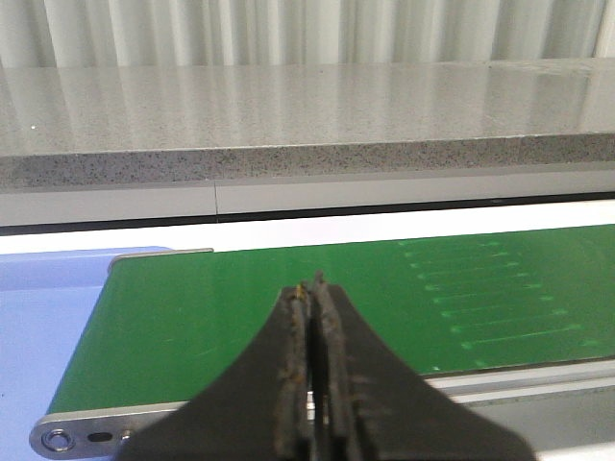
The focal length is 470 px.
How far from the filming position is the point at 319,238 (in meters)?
0.537

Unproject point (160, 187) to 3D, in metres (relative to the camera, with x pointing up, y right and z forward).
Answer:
(0.025, -0.172, 0.552)

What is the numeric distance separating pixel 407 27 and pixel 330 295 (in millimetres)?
1087

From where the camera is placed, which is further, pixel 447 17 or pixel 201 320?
pixel 447 17

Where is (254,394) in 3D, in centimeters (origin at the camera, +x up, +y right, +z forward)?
(-2.7, -0.8, 7.0)

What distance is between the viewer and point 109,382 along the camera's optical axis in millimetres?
256

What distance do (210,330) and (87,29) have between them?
3.080 feet

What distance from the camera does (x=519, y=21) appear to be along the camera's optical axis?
1098mm

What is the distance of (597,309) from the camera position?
309 mm

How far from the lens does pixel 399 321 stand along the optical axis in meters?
0.299

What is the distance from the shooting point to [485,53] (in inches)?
44.14

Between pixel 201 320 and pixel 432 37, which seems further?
pixel 432 37

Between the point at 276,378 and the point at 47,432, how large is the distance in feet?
0.702

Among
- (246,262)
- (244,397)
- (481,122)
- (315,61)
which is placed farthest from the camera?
(315,61)

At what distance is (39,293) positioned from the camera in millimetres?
437

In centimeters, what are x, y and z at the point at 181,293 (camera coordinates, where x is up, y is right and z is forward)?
(-5.9, -8.8, 32.8)

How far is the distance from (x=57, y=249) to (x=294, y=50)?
72.4 centimetres

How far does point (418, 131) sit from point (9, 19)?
0.890 m

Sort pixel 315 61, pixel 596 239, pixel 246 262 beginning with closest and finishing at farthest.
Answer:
pixel 246 262 → pixel 596 239 → pixel 315 61

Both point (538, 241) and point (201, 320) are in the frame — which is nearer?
point (201, 320)

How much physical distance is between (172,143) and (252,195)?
110 mm

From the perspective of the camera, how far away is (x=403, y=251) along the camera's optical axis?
14.79 inches

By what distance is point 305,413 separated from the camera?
72mm
